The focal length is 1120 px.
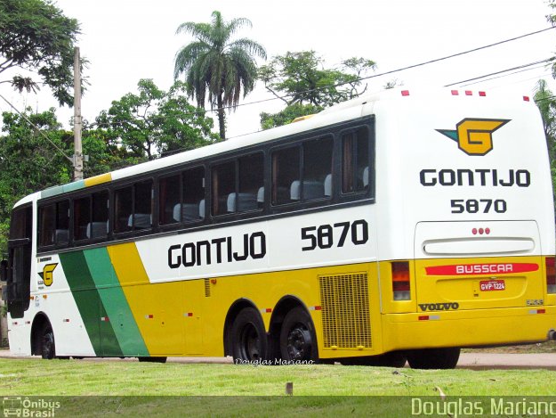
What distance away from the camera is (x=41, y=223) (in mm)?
22572

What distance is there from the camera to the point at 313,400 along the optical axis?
368 inches

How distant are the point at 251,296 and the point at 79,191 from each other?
625cm

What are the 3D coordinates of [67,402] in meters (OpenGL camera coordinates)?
(-2.04, -1.87, -10.88)

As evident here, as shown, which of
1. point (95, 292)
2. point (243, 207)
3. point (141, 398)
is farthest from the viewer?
point (95, 292)

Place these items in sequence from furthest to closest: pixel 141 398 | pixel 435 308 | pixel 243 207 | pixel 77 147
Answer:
1. pixel 77 147
2. pixel 243 207
3. pixel 435 308
4. pixel 141 398

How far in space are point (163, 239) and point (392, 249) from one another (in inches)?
232

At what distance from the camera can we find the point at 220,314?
1688cm

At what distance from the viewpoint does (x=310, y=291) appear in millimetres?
14804

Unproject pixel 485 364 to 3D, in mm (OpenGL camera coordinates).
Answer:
(3328, -2499, -18040)

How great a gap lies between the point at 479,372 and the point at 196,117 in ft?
147

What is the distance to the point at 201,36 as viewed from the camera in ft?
209

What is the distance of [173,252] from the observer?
18.0 m

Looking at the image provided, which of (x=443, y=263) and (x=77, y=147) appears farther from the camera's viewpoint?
(x=77, y=147)

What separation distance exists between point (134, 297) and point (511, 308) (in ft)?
24.9

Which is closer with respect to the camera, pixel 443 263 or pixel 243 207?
pixel 443 263

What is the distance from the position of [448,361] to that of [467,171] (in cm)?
338

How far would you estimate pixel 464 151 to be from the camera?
45.7 ft

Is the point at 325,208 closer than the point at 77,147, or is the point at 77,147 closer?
the point at 325,208

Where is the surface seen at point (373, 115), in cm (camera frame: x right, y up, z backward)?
(118, 115, -1388)

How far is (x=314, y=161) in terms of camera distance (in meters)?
14.9

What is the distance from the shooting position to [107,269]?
65.6 ft

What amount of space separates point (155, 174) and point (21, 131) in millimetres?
25663
